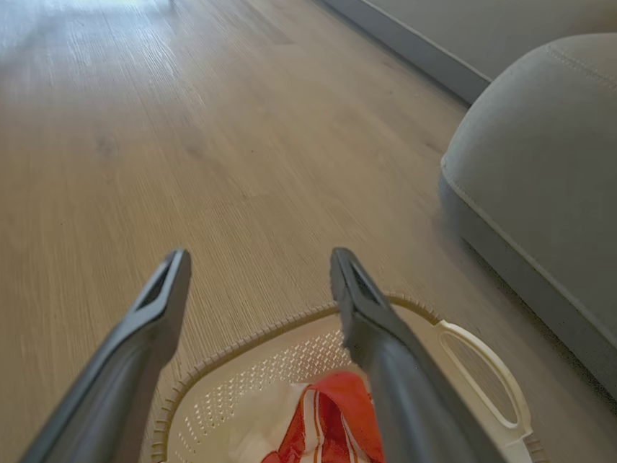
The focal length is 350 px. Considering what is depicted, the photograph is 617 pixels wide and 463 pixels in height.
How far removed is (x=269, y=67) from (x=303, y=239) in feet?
2.041

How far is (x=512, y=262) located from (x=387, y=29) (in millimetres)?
906

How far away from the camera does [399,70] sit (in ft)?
3.691

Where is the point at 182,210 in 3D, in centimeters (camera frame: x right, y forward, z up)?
(-22.0, 60.0, 3.6)

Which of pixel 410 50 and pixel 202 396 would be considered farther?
pixel 410 50

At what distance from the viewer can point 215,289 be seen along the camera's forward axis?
0.519m

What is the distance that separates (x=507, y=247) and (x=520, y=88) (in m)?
0.218

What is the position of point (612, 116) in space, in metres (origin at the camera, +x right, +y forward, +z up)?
(0.328, 0.400, 0.125)

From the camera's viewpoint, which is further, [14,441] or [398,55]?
[398,55]

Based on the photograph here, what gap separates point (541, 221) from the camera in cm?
48.3

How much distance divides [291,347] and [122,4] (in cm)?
131.5

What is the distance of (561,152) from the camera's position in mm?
442

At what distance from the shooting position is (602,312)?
0.454 m

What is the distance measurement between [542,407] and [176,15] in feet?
4.489

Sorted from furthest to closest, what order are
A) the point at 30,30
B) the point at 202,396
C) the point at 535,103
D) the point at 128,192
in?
the point at 30,30 → the point at 128,192 → the point at 535,103 → the point at 202,396

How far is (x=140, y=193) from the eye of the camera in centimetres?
60.5

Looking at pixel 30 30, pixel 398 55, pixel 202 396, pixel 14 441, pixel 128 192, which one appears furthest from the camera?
pixel 398 55

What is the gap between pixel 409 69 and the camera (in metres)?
1.148

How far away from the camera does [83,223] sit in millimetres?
543

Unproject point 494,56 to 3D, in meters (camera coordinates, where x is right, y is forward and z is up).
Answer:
(0.448, 0.876, 0.425)

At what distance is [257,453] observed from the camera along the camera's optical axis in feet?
1.192

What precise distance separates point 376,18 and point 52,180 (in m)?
1.075
